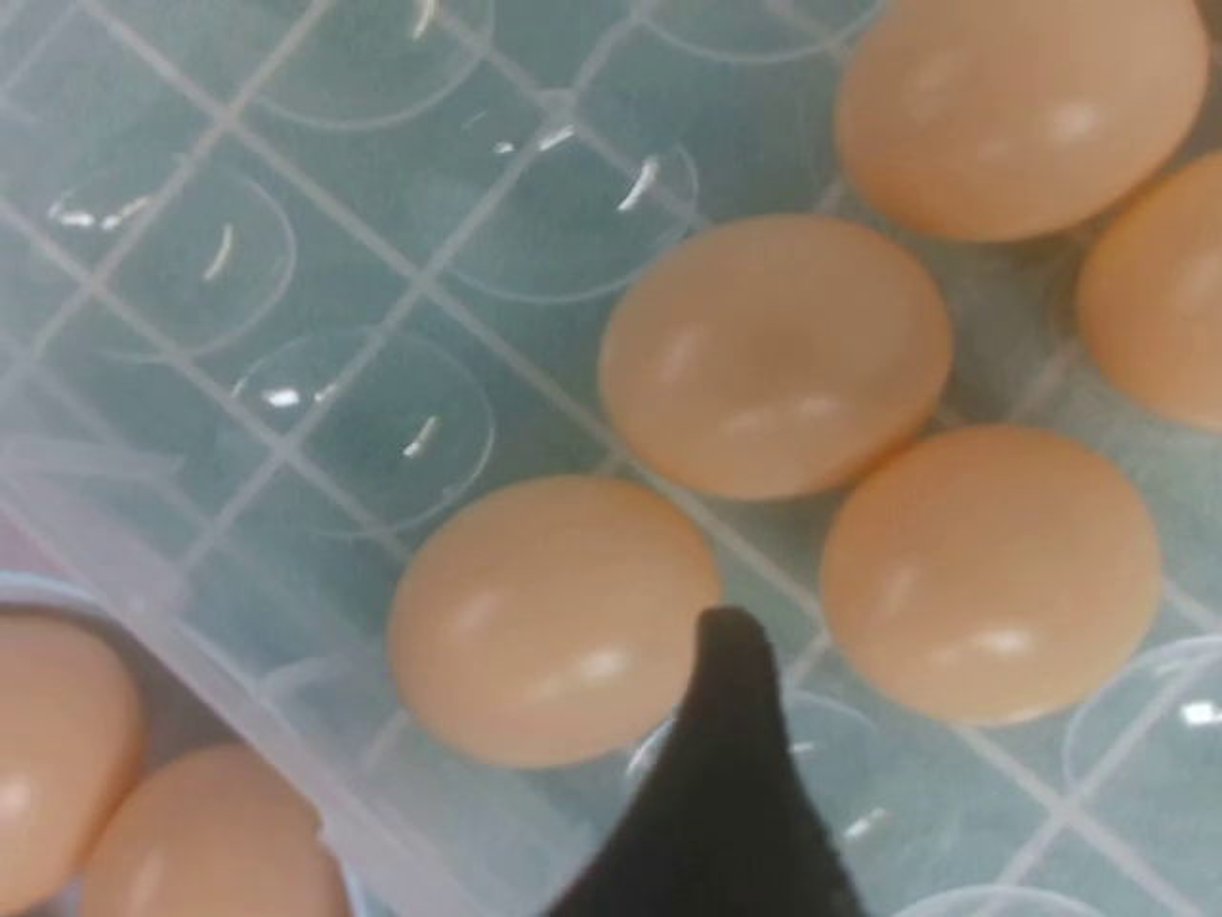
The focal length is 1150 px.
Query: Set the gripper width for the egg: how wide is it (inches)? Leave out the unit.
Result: 1.8
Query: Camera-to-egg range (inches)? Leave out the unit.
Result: 6.3
